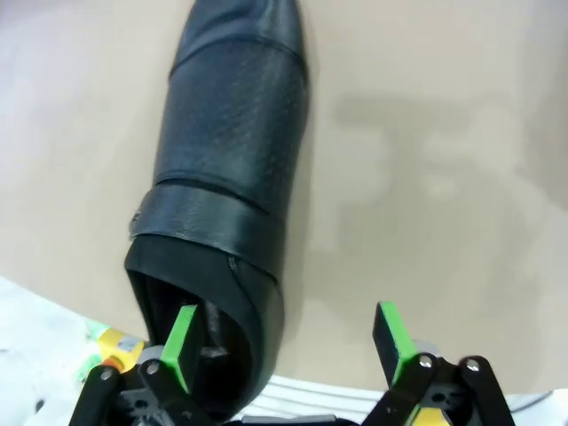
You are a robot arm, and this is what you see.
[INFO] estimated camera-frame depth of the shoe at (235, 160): 5.5 inches
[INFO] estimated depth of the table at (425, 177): 7.2 inches
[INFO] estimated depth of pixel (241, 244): 5.3 inches
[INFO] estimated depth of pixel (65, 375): 16.0 inches
